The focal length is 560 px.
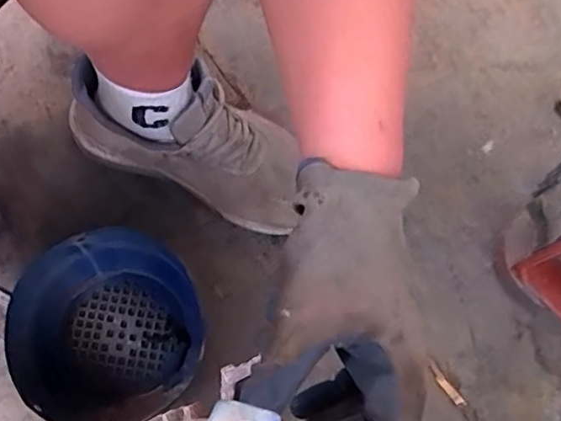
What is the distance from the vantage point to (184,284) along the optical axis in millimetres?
586

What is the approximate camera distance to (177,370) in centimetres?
59.7

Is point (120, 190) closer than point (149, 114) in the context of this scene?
No

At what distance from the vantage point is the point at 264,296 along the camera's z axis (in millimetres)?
624

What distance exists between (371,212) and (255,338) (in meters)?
0.331

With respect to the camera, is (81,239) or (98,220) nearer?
(81,239)

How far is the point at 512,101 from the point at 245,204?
37.2 cm

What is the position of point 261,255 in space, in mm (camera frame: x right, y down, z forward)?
(-25, 53, 645)

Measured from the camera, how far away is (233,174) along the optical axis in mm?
591

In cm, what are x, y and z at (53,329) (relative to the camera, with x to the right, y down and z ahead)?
(-24.7, 12.9, 57.3)

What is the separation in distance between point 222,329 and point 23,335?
20.9 centimetres

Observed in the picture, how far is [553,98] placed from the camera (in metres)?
0.750

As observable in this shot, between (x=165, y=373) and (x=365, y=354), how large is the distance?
1.191 feet

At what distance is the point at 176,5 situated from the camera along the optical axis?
36.4 cm

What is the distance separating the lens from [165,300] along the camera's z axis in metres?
0.613

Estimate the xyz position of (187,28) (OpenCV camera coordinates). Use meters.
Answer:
(-0.071, -0.133, 0.425)

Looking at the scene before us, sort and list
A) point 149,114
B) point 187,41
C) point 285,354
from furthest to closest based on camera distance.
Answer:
point 149,114
point 187,41
point 285,354

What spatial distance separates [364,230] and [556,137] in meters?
0.527

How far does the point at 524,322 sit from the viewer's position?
65.8 centimetres

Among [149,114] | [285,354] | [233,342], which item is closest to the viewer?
[285,354]

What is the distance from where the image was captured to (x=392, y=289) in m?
0.298

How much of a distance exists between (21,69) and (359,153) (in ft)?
1.810

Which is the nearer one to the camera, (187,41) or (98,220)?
(187,41)
